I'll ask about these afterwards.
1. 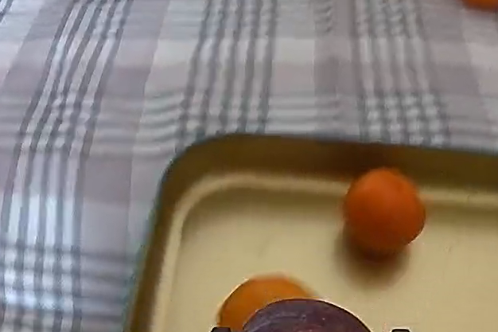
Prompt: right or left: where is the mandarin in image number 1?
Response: right

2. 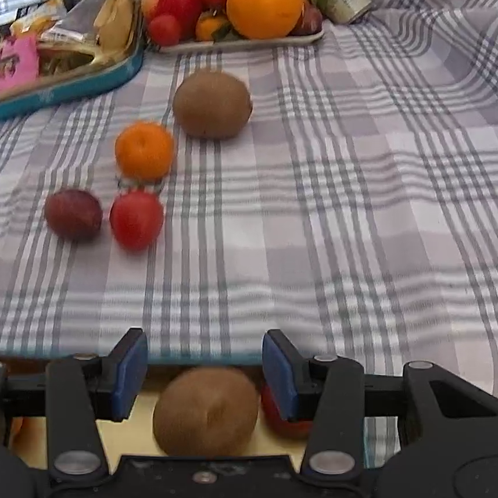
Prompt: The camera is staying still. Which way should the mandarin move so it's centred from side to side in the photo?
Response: right

